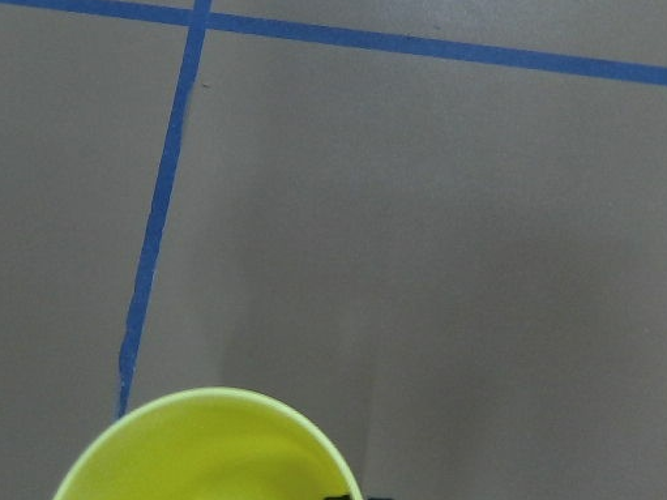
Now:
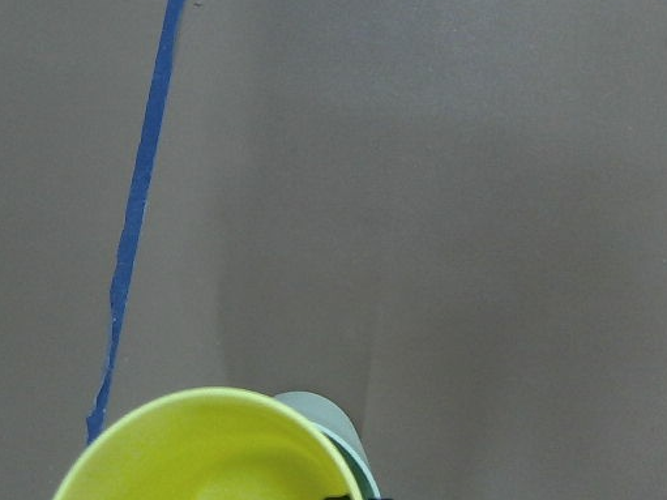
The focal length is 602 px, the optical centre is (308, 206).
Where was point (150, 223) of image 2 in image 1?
[158, 292]
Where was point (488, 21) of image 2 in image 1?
[477, 104]
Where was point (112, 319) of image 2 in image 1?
[120, 384]
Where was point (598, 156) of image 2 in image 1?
[581, 230]
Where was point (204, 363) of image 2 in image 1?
hidden
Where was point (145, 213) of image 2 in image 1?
[153, 282]
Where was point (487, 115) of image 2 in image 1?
[477, 191]
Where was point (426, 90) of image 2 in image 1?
[419, 168]
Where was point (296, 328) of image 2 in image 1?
[297, 394]
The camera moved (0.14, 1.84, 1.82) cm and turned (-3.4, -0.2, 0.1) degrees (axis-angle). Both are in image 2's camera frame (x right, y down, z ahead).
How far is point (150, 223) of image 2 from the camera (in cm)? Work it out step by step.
Same point in image 1: (158, 292)
Lens distortion: small
With the camera's turn undone = (158, 292) rotated by (3.4, 0.2, -0.1) degrees = (161, 256)
Disparity in y = 256 − 223 = 33 px
Pixels from centre = 256 − 206 = 50 px
Depth = (focal length × move down − pixels from centre × move ahead) ÷ disparity = (602 × 1.84 − 50 × 1.82) ÷ 33 = (1107.68 − 91) ÷ 33 = 1016.68 ÷ 33 = 30.8 cm
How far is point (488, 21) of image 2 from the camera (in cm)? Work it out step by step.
Same point in image 1: (477, 104)
Lens distortion: small
With the camera's turn undone = (477, 104) rotated by (3.4, 0.2, -0.1) degrees = (481, 66)
Disparity in y = 66 − 21 = 45 px
Pixels from centre = 66 − 206 = -140 px
Depth = (focal length × move down − pixels from centre × move ahead) ÷ disparity = (602 × 1.84 − (-140) × 1.82) ÷ 45 = (1107.68 − (-254.8)) ÷ 45 = 1362.48 ÷ 45 = 30.3 cm
